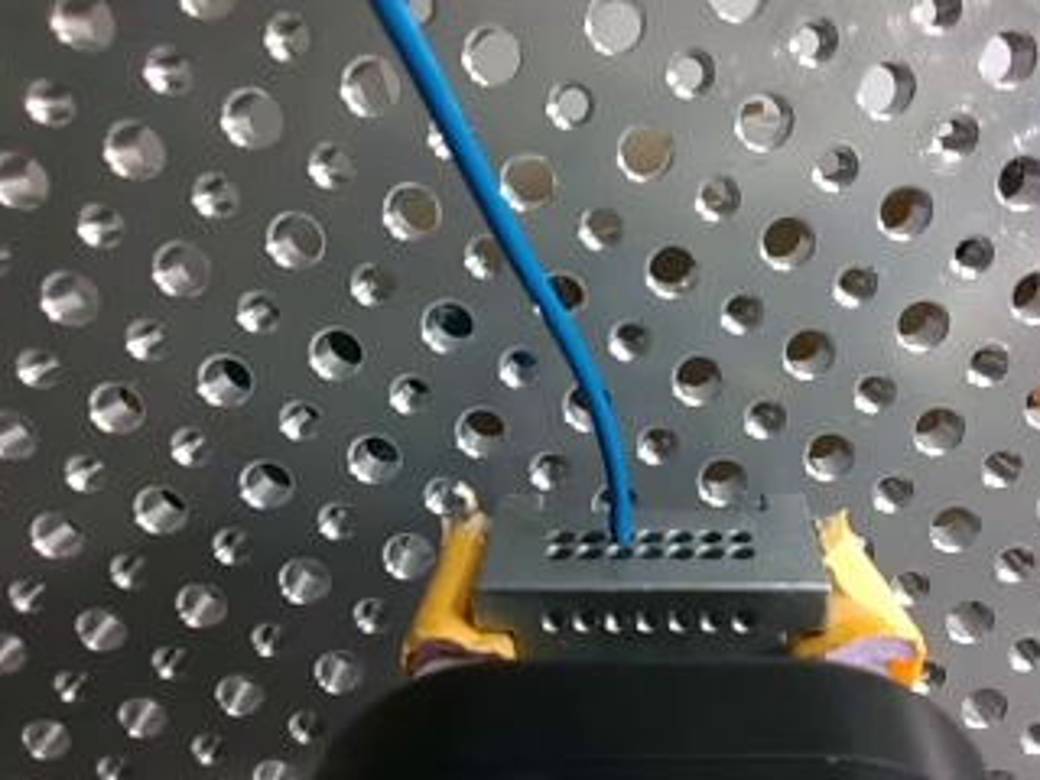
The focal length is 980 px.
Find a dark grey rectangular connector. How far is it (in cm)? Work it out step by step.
Position in the image: (713, 586)
Endpoints: (479, 576), (827, 576)
Size in the image = 827 - 479 = 348 px
Real size ~ 4.1 cm
Depth = focal length * real size / size in the image = 980 * 4.1 / 348 = 11.5 cm
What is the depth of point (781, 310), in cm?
17.0
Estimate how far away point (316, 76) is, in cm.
15.7
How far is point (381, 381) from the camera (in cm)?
17.2
